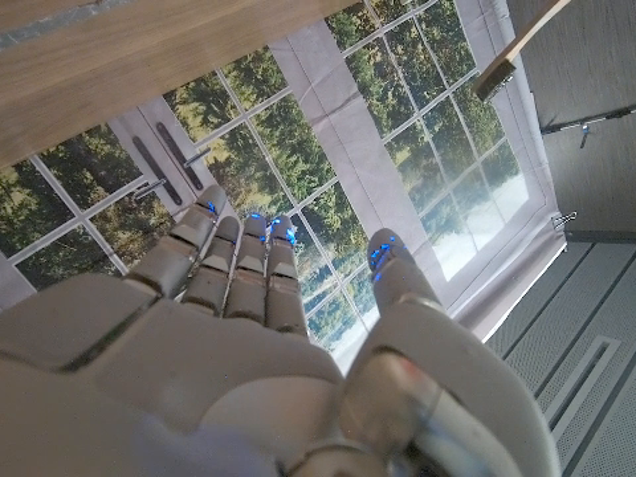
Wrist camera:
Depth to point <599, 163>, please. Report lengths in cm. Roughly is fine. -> approx. 197 cm
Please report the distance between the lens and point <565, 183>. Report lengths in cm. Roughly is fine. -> approx. 216 cm
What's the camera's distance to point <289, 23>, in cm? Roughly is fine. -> approx. 56 cm
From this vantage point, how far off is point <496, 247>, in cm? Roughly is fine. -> approx. 94 cm
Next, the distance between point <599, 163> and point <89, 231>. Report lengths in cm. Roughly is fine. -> approx. 260 cm
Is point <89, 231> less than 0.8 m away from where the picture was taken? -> yes
